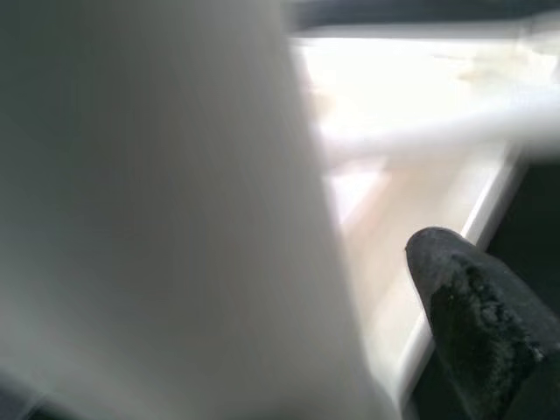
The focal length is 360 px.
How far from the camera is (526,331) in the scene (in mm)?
62

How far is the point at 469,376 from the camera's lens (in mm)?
68

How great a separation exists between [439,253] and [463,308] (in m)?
0.016

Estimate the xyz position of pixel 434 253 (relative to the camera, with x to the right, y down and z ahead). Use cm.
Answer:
(3.7, 1.2, 8.5)

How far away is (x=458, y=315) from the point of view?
0.072 m

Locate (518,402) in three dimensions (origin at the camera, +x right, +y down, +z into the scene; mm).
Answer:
(41, 34, 61)

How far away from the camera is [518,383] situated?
6.1 cm

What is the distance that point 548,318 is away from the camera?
64 mm

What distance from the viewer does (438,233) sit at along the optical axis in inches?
3.61

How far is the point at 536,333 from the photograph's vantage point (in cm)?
6.1

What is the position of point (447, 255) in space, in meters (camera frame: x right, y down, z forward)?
(0.038, 0.012, 0.080)

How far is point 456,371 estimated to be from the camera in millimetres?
71

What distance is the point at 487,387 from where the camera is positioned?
0.065 metres
